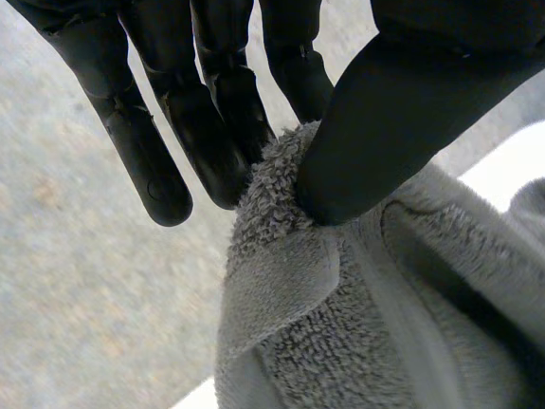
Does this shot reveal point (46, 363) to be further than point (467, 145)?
No

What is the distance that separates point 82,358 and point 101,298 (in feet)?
0.33

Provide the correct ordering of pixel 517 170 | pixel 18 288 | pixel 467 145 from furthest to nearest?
1. pixel 467 145
2. pixel 517 170
3. pixel 18 288

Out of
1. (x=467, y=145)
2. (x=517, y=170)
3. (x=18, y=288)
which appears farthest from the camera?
(x=467, y=145)

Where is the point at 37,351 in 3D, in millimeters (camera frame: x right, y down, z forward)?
(-362, 227, 566)

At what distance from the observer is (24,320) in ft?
1.84

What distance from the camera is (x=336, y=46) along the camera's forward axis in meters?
0.70

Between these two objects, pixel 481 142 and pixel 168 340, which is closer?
pixel 168 340

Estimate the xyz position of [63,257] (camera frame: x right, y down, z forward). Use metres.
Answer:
(-0.324, 0.082, 0.573)

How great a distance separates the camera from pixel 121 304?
0.60 meters

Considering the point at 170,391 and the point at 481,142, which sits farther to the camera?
the point at 481,142

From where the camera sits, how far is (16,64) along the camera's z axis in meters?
0.55

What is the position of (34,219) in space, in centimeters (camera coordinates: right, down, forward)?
(-35.9, 2.3, 56.0)

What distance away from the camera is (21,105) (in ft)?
1.81

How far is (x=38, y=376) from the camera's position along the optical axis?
567 millimetres

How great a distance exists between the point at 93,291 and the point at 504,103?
3.019 ft

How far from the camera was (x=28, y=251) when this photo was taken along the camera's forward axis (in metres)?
0.56

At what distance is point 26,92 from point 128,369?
45.9 centimetres

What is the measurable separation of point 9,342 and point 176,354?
25.0cm

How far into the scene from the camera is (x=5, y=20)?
542 mm

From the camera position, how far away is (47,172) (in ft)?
1.85

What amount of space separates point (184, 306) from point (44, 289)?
0.21 metres

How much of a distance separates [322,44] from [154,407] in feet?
2.32
